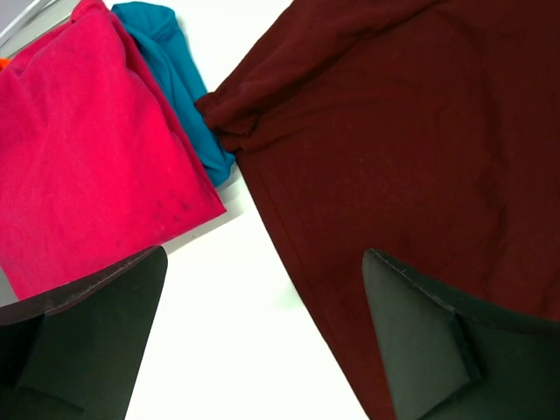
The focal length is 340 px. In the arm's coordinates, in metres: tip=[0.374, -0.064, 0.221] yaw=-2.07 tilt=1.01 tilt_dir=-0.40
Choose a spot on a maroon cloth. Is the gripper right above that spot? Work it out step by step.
Maroon cloth: at (391, 126)
Going straight down, the gripper lands at: (301, 255)
Error right in the picture ≈ 0.089 m
Error up in the picture ≈ 0.126 m
Picture right, in the arm's axes = (cos(yaw), sin(yaw)) = (cos(-2.07), sin(-2.07)) = (-0.479, -0.878)
Picture up, in the arm's axes = (-sin(yaw), cos(yaw)) = (0.878, -0.479)
Move = error right × picture right + error up × picture up = 0.089 × (-0.479, -0.878) + 0.126 × (0.878, -0.479) = (0.068, -0.138) m
Target = tip + move = (0.374, -0.064) + (0.068, -0.138) = (0.442, -0.202) m
Distance to move = √(0.068² + (-0.138)²) = 0.154 m
Lined up (within 0.02 m)? 0.154 ≥ 0.02, so no
